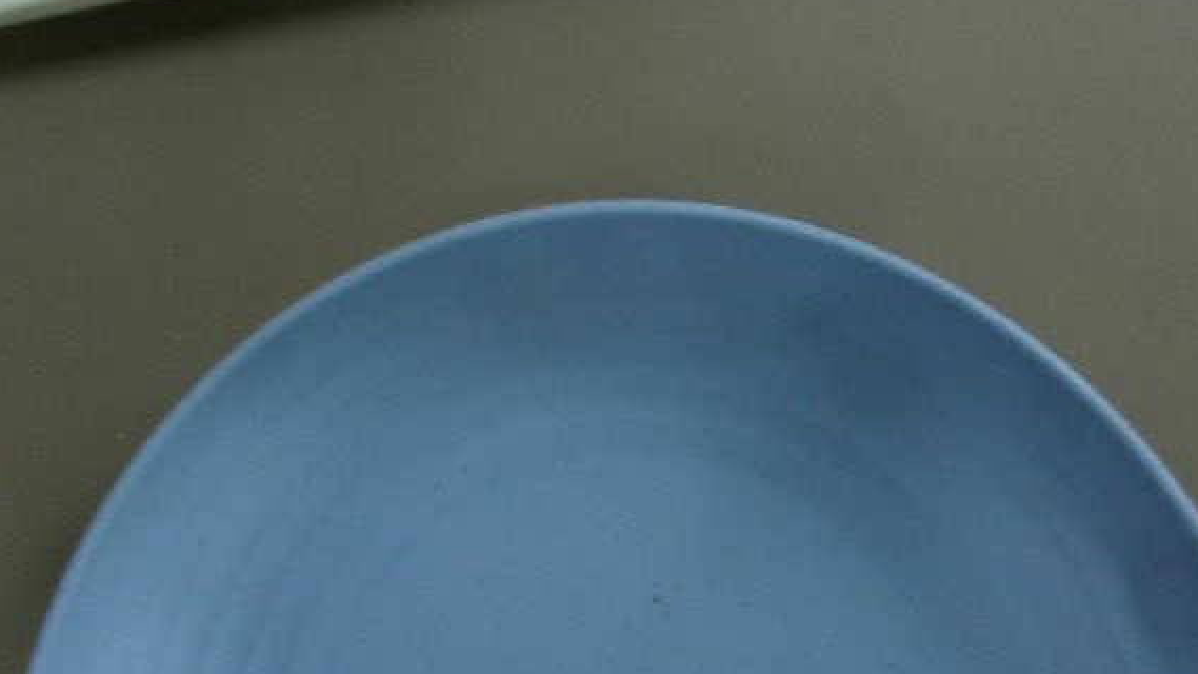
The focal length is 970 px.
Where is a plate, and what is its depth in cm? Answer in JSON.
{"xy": [592, 491], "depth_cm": 19.7}
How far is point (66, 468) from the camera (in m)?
0.211
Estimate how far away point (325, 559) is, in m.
0.195
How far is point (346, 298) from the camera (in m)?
0.180
